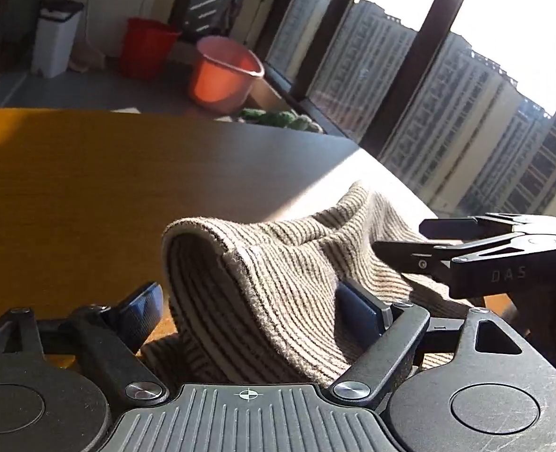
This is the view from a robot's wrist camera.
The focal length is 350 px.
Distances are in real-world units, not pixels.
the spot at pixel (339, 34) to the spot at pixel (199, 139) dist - 1.61m
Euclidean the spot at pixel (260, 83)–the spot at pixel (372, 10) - 0.86m
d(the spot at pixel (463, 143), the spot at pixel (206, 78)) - 1.29m
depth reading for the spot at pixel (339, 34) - 1.62m
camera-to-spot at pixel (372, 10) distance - 1.43m
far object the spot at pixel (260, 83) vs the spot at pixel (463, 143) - The spot at pixel (260, 83)
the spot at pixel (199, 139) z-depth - 0.34m
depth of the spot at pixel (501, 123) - 1.00m
